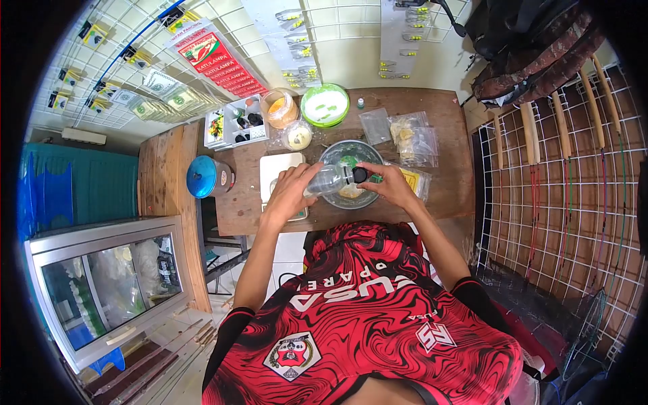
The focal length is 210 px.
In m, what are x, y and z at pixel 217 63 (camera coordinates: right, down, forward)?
(-0.276, -0.333, 0.336)

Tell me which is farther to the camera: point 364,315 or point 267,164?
point 267,164

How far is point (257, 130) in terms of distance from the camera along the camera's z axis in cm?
67.5

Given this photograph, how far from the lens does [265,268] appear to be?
0.389 meters

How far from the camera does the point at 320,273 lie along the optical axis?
381mm

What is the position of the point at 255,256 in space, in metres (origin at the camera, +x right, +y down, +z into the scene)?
(-0.158, 0.096, 0.378)

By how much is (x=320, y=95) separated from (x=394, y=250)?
1.886 feet

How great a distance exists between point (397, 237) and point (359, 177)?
0.166 metres

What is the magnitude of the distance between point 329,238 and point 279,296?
0.215 m

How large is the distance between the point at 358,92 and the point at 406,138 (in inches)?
9.61

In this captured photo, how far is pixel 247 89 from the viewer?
0.519 metres

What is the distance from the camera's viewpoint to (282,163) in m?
0.636

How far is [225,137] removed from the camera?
0.619 meters

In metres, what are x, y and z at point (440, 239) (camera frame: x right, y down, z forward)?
(0.217, 0.066, 0.390)

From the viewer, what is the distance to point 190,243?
2.106 ft

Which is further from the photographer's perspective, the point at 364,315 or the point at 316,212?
the point at 316,212

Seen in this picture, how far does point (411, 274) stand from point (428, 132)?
0.491 metres

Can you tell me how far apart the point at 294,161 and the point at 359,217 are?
27.5 centimetres

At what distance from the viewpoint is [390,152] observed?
2.183ft

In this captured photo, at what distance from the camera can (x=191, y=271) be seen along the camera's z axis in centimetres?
64.5
